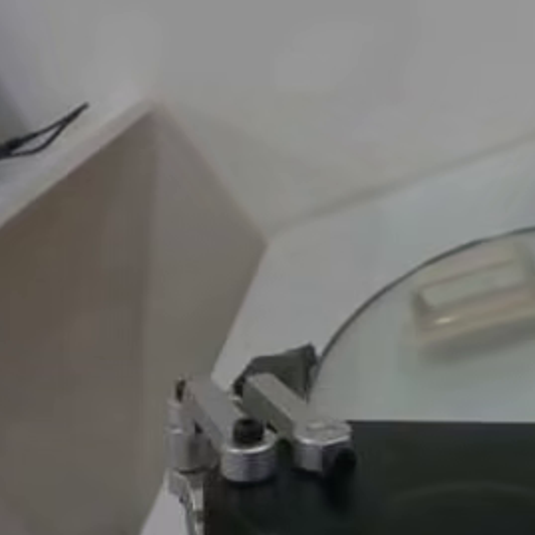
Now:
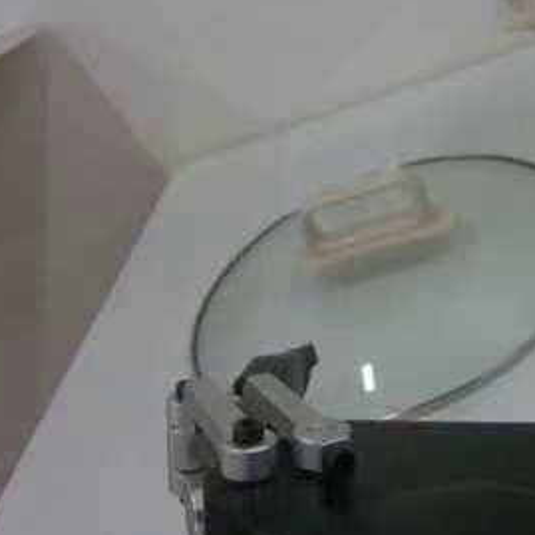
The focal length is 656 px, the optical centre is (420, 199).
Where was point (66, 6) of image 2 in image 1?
[178, 85]
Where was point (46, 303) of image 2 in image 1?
[149, 364]
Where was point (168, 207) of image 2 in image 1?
[269, 275]
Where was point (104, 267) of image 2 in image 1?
[203, 330]
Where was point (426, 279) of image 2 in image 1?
out of view
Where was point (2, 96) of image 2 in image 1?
[117, 169]
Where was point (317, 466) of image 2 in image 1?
on the gripper
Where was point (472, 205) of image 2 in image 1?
out of view
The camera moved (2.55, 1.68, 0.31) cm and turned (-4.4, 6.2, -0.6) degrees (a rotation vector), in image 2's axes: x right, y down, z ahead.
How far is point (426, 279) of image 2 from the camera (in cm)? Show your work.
Same point in image 1: out of view, so can't triangulate
Depth by eye ≈ 43.2 cm
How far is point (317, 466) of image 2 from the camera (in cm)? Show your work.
Same point in image 1: it moves with the camera, so can't triangulate
Depth by eye ≈ 14.4 cm
